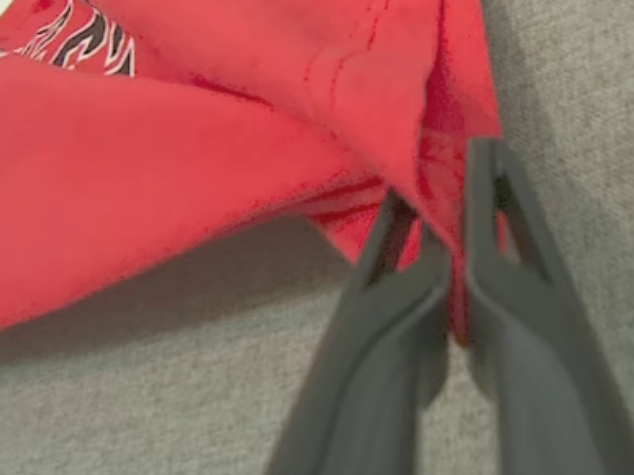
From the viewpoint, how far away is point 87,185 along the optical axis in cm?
20.0

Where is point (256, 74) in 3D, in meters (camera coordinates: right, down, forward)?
(-0.012, -0.032, 0.157)

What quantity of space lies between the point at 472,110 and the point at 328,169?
2.7 centimetres

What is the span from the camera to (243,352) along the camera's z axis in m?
0.173

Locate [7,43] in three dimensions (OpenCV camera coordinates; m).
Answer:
(-0.109, -0.069, 0.295)

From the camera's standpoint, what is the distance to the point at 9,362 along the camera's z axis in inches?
9.64

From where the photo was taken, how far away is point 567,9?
0.140 metres

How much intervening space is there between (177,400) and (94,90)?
76 millimetres

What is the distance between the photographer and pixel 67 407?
21.5cm

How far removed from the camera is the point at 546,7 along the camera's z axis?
0.144 meters

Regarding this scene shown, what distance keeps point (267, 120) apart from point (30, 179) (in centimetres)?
9.3

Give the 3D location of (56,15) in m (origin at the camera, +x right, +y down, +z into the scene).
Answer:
(-0.085, -0.073, 0.269)

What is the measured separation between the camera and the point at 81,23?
0.815ft

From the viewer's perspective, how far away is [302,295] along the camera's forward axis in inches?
6.48

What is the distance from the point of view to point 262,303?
17.3 cm
